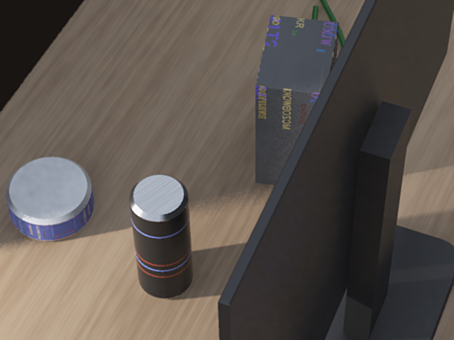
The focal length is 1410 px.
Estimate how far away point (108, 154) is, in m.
1.47
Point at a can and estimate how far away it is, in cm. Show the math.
Location: (50, 198)
Edges: (7, 207), (92, 190)
Size in the image = √((92 - 7)² + (207 - 190)²) = 87 px
Actual size ≈ 8.4 cm
Depth = focal length × actual size / size in the image = 1410 × 8.4 / 87 = 136.1 cm
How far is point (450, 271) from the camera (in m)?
1.36
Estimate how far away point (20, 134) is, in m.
1.48
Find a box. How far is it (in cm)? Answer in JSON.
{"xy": [289, 86], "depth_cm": 132.0}
